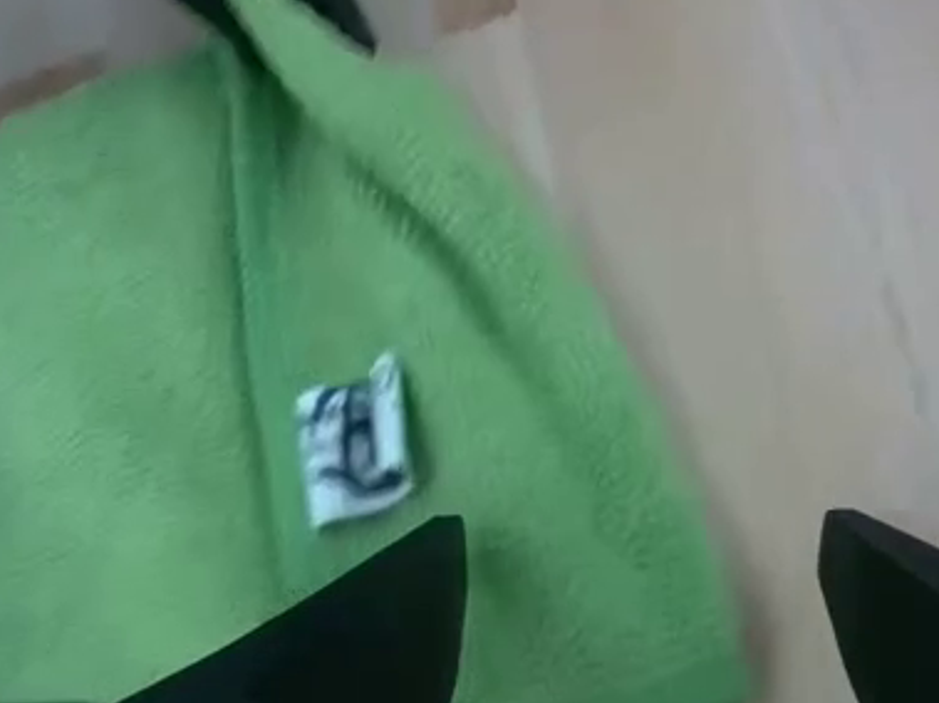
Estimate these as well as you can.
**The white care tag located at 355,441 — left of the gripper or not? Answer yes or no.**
Yes.

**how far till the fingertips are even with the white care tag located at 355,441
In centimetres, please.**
2.9

